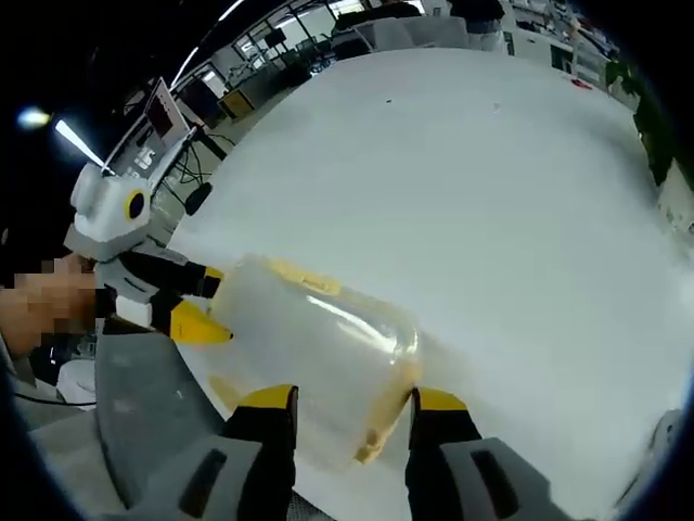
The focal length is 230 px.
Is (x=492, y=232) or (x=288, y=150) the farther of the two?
(x=288, y=150)

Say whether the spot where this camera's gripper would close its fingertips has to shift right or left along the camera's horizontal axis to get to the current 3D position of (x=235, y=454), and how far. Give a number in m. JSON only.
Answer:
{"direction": "left", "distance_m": 0.043}

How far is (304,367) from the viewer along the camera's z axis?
20.7 cm

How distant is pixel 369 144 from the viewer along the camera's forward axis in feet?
1.002

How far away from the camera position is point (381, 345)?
0.187 metres

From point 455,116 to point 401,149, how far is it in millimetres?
126

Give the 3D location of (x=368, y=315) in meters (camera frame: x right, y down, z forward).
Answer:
(0.018, 0.034, 0.203)

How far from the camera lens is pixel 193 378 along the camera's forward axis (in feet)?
0.921

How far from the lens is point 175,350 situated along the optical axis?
12.36 inches

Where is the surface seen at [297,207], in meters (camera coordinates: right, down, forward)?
(-0.070, -0.098, 0.304)

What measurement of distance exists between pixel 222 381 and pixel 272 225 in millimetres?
226

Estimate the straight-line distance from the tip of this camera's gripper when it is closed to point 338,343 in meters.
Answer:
0.078

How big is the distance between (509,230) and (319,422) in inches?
10.09

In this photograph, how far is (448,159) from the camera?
24.0 centimetres

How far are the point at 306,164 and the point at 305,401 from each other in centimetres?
34.4

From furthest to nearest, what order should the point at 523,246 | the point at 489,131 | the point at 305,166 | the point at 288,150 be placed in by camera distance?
the point at 288,150
the point at 305,166
the point at 489,131
the point at 523,246

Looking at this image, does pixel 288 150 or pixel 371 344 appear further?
pixel 288 150

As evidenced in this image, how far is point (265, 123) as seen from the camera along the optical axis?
1.833 ft

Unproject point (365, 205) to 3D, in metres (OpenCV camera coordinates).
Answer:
(0.021, -0.084, 0.257)

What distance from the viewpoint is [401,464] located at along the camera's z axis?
139 millimetres

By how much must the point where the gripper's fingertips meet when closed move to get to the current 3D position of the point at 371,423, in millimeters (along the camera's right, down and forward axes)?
(8, 67, 35)

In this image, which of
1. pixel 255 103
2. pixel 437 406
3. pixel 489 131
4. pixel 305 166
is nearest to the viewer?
pixel 437 406

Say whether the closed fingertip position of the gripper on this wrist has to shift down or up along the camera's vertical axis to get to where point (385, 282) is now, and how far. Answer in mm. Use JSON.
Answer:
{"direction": "up", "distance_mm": 51}

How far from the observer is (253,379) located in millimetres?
224

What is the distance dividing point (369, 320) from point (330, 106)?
501 mm

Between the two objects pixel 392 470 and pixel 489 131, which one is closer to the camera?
pixel 392 470

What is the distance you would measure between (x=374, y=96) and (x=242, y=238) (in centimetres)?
40.7
